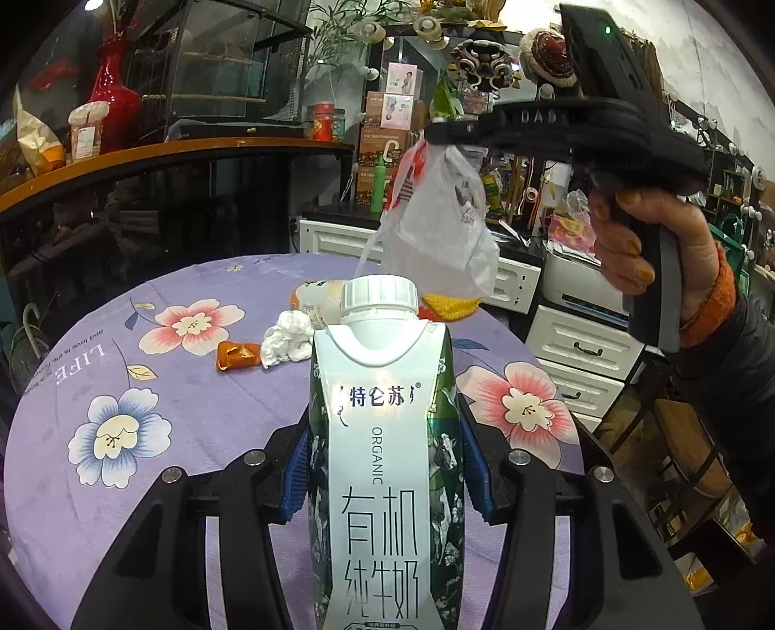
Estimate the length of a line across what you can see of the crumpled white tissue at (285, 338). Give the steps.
Real size ≈ 5.7 cm
Endpoints: (280, 313), (291, 361)
Size in the image = √((291 - 280)² + (361 - 313)²) = 49 px
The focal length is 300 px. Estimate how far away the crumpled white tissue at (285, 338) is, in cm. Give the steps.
Depth = focal length × real size / size in the image = 300 × 5.7 / 49 = 34.9 cm
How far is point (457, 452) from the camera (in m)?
0.082
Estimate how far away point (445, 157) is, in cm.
18.2
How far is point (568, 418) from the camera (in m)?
0.290
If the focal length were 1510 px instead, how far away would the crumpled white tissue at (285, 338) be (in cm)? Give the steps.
Depth = focal length × real size / size in the image = 1510 × 5.7 / 49 = 175.7 cm
